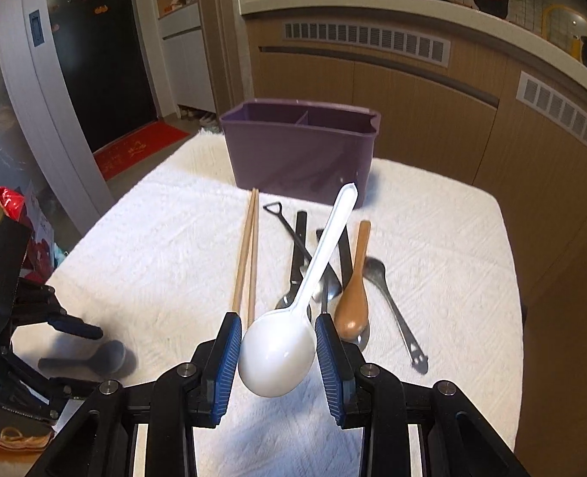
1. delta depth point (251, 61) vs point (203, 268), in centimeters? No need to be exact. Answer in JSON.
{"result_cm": 67}
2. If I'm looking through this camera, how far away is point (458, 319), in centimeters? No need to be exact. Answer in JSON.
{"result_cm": 22}
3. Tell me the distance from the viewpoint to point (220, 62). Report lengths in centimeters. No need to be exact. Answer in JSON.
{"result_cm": 88}
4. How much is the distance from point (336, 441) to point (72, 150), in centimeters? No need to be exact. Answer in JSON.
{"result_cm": 104}
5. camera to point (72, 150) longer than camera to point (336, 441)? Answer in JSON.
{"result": true}
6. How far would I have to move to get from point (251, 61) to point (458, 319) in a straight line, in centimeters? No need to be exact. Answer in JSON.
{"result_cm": 115}
